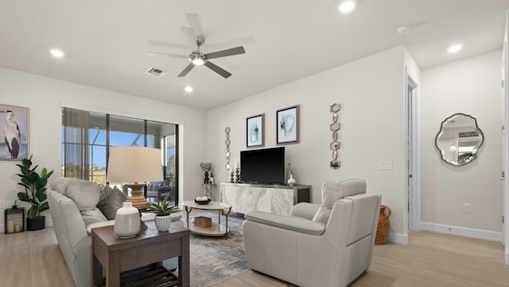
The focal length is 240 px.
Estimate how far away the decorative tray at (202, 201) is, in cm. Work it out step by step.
Edges: (193, 200), (211, 200)
True span ≈ 27.3 cm
Apparent span = 211 - 193 = 18 px
Depth = focal length · true span / apparent span = 240 · 27.3 / 18 = 364.0 cm
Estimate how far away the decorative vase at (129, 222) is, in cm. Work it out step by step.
Edges: (127, 201), (127, 238)
True span ≈ 24.4 cm
Apparent span = 238 - 201 = 37 px
Depth = focal length · true span / apparent span = 240 · 24.4 / 37 = 158.3 cm
